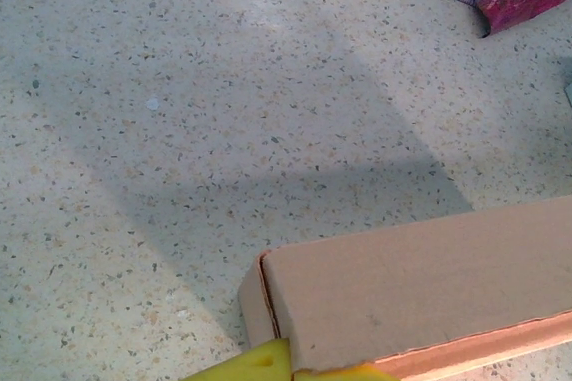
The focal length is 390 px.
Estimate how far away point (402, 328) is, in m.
0.091
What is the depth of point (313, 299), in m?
0.093
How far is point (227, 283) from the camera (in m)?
0.199
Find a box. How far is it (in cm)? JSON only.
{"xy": [439, 297], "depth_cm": 9.8}
